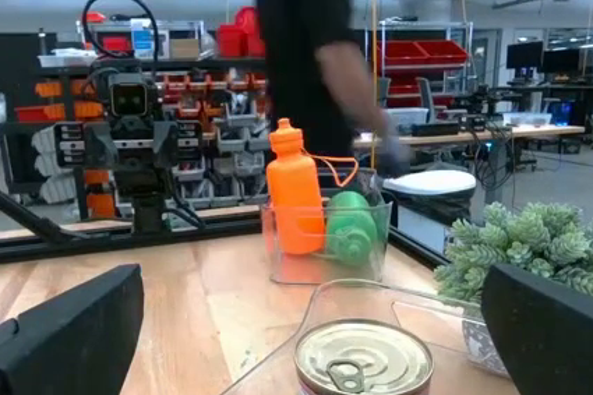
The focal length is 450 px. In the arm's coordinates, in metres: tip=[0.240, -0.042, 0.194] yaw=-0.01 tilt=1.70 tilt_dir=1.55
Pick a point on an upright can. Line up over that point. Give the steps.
Upright can: pixel (363, 380)
Going straight down, the gripper lands: below the picture
Gap right in the picture: about 0.039 m
Gap up in the picture: about 0.124 m
Picture right, in the arm's axes = (cos(yaw), sin(yaw)) = (cos(-0.01), sin(-0.01)) = (1.000, -0.010)
Picture up, in the arm's axes = (-sin(yaw), cos(yaw)) = (0.010, 1.000)
Move = gap right * picture right + gap up * picture up = 0.039 * (1.000, -0.010) + 0.124 * (0.010, 1.000) = (0.040, 0.124) m
Goal = tip + move = (0.240, -0.042) + (0.040, 0.124) = (0.280, 0.082) m
Length of the move = sqrt(0.040^2 + 0.124^2) = 0.130 m
Lined up to begin with (within 0.02 m)? 0.130 >= 0.02, so no
